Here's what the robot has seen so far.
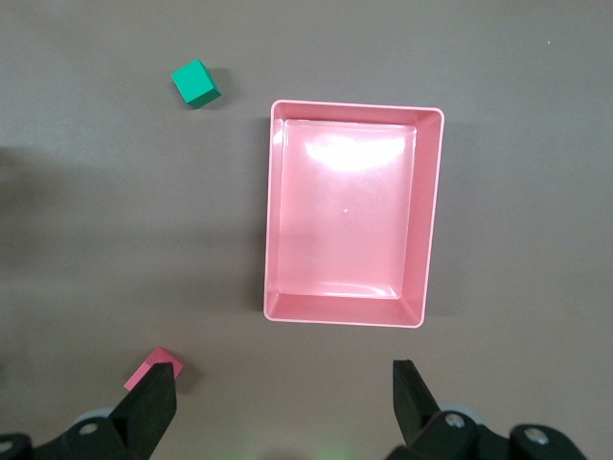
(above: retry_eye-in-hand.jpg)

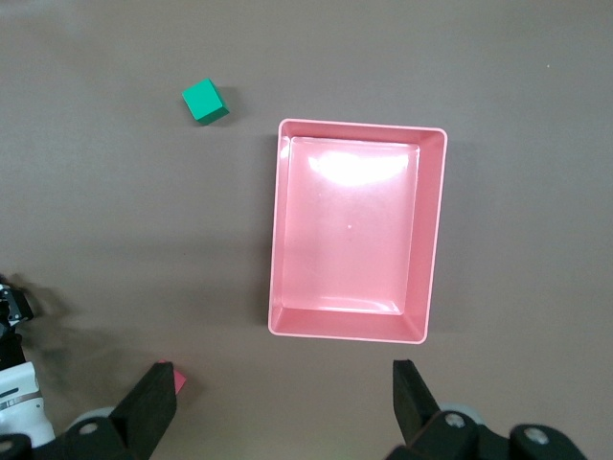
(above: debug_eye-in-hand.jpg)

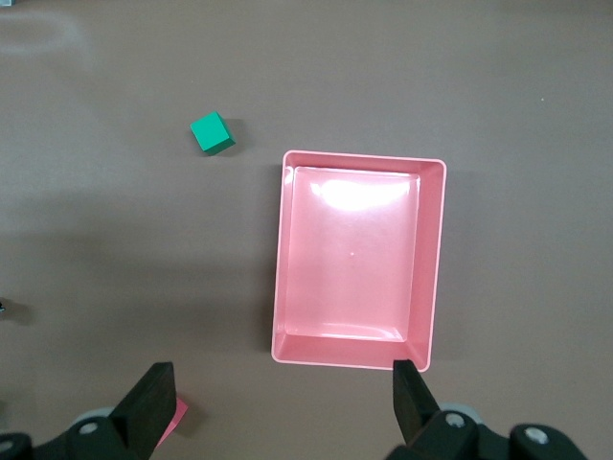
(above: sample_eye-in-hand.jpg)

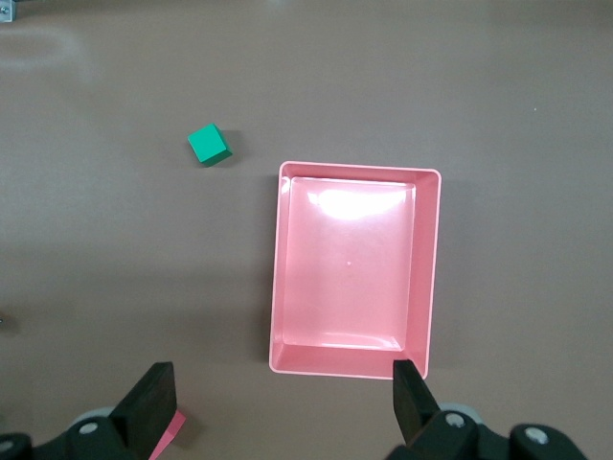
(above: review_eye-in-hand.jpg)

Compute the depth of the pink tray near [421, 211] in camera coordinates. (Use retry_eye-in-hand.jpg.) around 57.6 cm
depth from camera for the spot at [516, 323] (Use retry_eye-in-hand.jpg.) around 65.5 cm
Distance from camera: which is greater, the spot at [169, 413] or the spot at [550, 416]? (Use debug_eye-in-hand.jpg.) the spot at [550, 416]
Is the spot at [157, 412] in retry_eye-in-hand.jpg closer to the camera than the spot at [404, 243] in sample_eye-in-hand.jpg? yes
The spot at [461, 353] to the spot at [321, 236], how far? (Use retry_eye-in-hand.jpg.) around 33.1 cm
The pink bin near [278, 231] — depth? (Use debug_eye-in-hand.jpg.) around 57.5 cm
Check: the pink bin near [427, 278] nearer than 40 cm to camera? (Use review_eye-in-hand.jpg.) no
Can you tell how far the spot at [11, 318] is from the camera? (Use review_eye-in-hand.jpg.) around 67.0 cm
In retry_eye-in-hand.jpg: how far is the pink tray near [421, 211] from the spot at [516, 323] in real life around 28.6 cm
